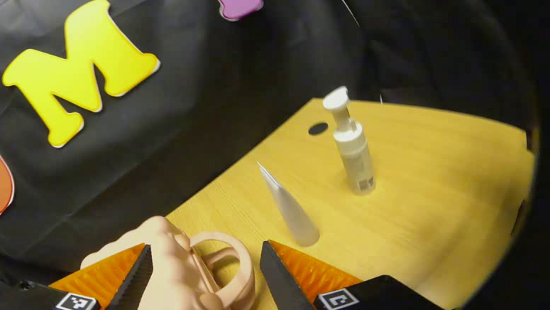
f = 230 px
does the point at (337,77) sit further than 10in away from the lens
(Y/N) Y
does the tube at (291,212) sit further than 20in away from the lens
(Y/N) N
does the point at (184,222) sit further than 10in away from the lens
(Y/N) Y
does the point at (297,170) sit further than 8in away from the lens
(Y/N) Y
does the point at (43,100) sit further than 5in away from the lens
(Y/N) Y
